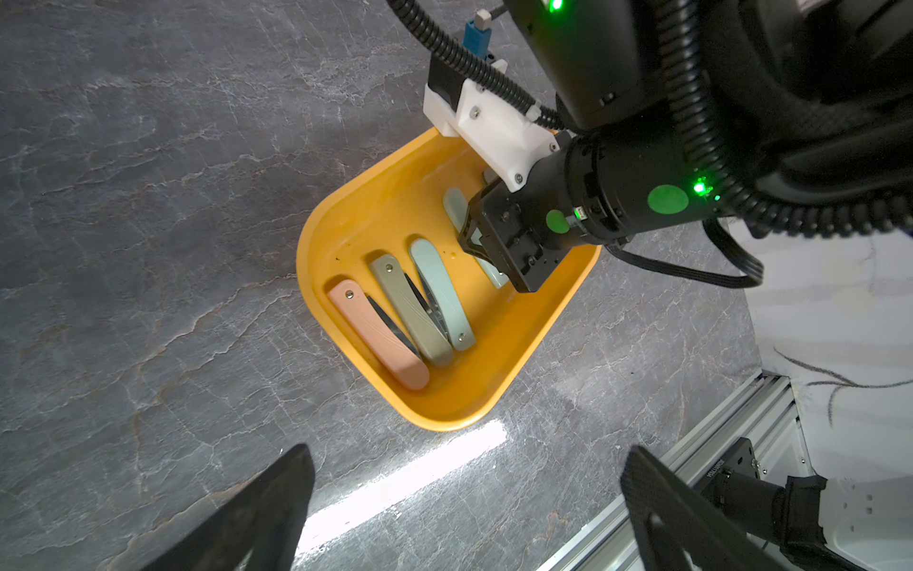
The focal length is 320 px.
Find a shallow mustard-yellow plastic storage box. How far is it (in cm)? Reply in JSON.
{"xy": [385, 209], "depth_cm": 26.7}
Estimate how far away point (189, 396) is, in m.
0.195
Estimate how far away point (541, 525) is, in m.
0.306
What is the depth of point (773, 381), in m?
0.584
